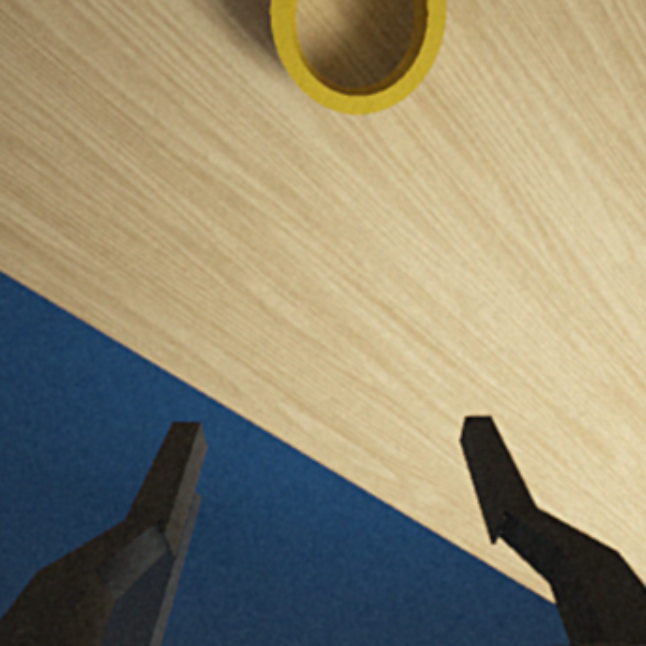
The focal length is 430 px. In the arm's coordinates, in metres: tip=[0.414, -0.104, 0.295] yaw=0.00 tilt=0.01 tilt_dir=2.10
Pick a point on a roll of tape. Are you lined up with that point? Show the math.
Roll of tape: pixel (424, 21)
Going straight down, the gripper lands at: (333, 179)
Gap right in the picture ≈ 0.053 m
Gap up in the picture ≈ 0.102 m
Picture right, in the arm's axes = (cos(yaw), sin(yaw)) = (cos(0.00), sin(0.00)) = (1.000, 0.000)
Picture up, in the arm's axes = (-sin(yaw), cos(yaw)) = (0.000, 1.000)
Move = gap right * picture right + gap up * picture up = 0.053 * (1.000, 0.000) + 0.102 * (0.000, 1.000) = (0.053, 0.102) m
Target = tip + move = (0.414, -0.104) + (0.053, 0.102) = (0.467, -0.002) m
Length of the move = sqrt(0.053^2 + 0.102^2) = 0.115 m
Lined up (within 0.02 m)? 0.115 >= 0.02, so no
